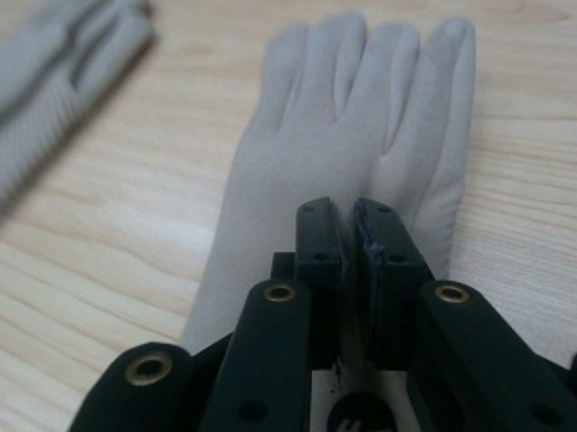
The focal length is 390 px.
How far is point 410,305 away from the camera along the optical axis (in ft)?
0.25

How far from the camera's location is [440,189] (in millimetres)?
122

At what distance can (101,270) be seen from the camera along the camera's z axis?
0.454 ft

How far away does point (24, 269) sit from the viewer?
0.467ft

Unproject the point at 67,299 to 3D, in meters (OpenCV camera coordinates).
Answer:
(-0.074, 0.028, 0.134)

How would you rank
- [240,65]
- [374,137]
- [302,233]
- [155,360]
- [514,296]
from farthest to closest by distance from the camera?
[240,65] > [374,137] > [514,296] > [302,233] > [155,360]

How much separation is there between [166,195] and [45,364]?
0.222 feet

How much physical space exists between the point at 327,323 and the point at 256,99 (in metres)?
0.12

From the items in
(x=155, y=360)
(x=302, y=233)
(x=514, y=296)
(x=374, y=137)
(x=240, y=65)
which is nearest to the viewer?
(x=155, y=360)

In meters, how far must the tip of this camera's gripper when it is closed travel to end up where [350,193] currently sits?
0.02

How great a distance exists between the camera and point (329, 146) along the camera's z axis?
0.465ft

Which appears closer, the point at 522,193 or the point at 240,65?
the point at 522,193

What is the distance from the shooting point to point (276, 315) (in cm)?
6.6

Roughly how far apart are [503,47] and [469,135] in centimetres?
6.0

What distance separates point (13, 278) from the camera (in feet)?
0.46

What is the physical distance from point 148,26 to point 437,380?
20.7cm

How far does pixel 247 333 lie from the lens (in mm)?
62

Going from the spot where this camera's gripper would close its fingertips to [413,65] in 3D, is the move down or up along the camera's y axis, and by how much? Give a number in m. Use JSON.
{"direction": "up", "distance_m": 0.070}

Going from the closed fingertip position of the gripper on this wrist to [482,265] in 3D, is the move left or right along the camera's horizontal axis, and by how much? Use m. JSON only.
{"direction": "right", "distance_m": 0.049}

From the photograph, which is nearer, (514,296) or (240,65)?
(514,296)

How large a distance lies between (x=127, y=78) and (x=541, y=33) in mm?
199

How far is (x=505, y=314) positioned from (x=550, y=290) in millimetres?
17

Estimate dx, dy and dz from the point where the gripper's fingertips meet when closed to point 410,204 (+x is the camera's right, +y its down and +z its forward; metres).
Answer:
(0.024, -0.010, 0.008)

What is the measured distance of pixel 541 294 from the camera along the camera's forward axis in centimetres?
11.6

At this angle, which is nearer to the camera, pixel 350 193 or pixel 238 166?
pixel 350 193

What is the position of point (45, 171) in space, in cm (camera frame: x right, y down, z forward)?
(-10.1, -1.8, 16.6)

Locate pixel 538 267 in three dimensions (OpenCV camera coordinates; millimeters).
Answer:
(79, 16, 121)
